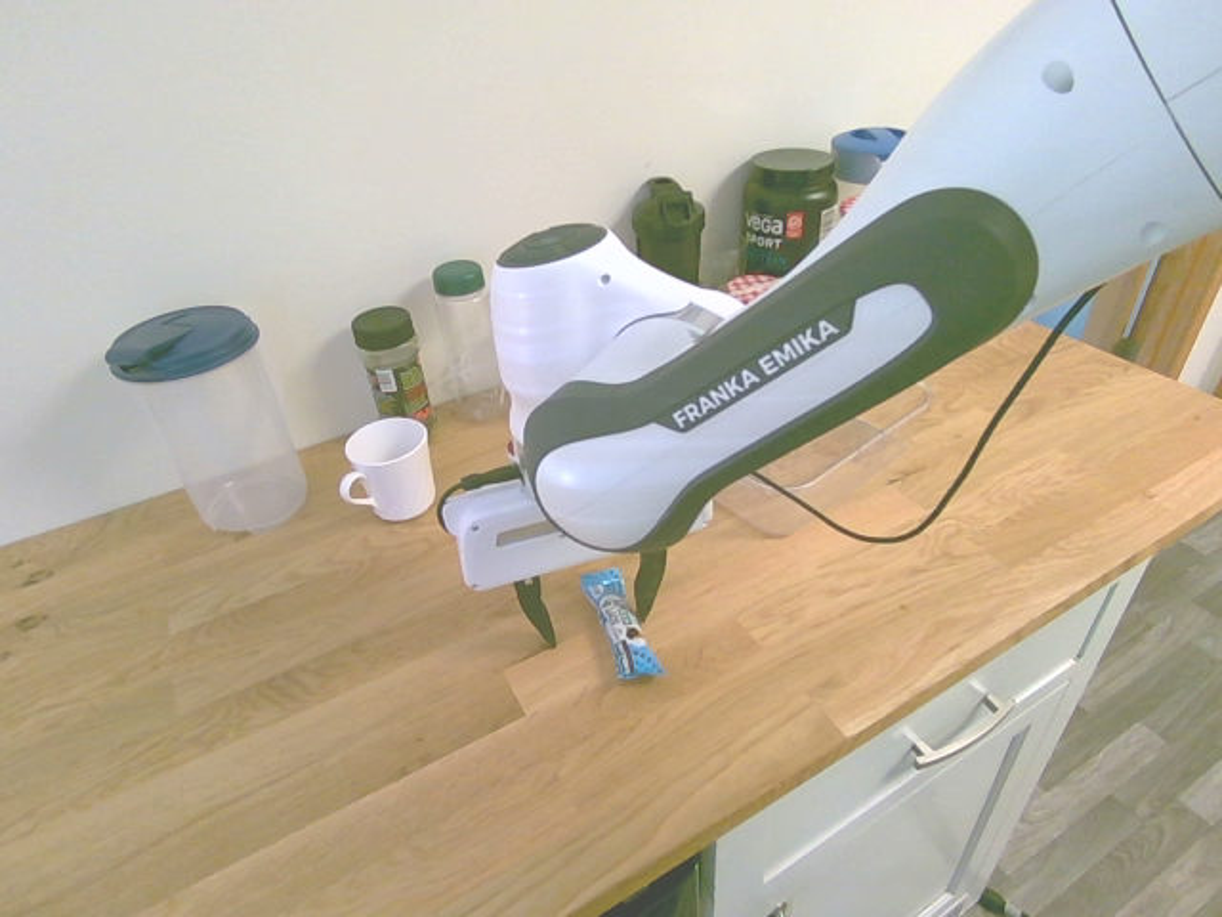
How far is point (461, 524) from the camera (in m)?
0.52
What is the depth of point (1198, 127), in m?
0.24
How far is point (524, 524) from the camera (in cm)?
54.1
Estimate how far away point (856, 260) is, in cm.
26.9
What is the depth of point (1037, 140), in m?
0.25
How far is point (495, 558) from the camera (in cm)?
54.8
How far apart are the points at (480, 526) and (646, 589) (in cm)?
16.9
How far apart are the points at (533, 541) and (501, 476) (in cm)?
5.8
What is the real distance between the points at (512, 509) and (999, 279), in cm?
35.2
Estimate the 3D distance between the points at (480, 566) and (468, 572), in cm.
0.9
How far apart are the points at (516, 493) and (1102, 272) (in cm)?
37.1
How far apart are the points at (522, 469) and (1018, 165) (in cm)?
34.5
